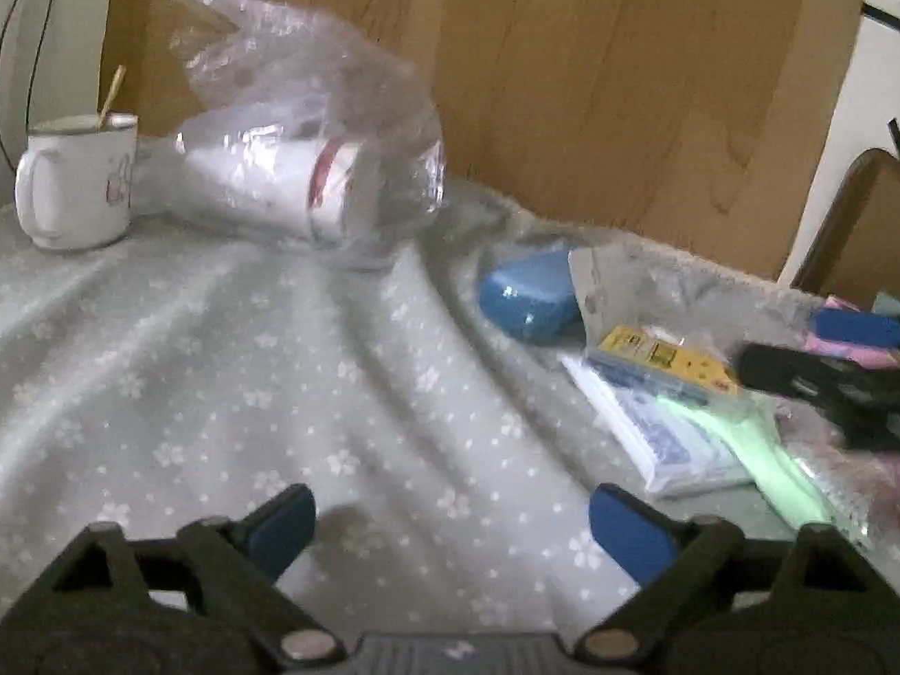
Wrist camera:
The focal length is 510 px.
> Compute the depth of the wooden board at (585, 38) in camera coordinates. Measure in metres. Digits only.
0.360
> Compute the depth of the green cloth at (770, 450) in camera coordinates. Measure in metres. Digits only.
0.204
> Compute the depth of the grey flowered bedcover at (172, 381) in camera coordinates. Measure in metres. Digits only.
0.186
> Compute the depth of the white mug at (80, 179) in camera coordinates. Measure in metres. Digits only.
0.241
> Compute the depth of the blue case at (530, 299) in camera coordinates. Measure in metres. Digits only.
0.283
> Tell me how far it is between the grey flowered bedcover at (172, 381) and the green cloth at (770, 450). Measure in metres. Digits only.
0.263
